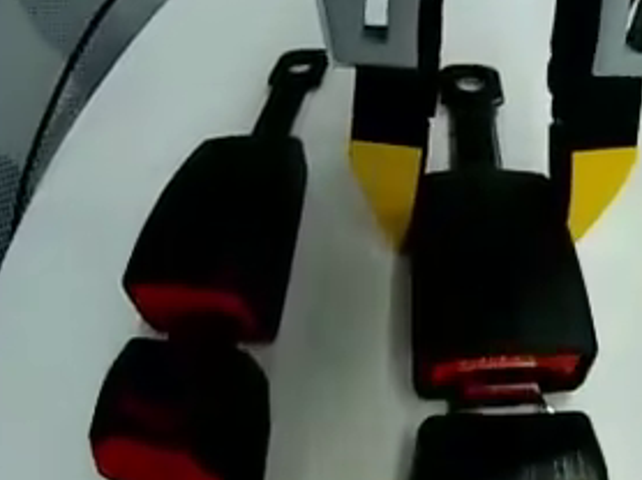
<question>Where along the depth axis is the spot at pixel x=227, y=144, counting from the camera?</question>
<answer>~7.2 inches.</answer>
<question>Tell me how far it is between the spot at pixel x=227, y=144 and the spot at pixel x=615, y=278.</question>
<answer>~6.0 inches.</answer>
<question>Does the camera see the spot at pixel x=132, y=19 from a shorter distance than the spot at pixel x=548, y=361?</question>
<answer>No.</answer>
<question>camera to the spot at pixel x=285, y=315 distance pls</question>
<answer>~6.8 inches.</answer>
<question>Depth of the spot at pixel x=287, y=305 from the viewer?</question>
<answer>~6.9 inches.</answer>
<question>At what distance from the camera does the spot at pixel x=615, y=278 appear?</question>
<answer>~6.1 inches.</answer>
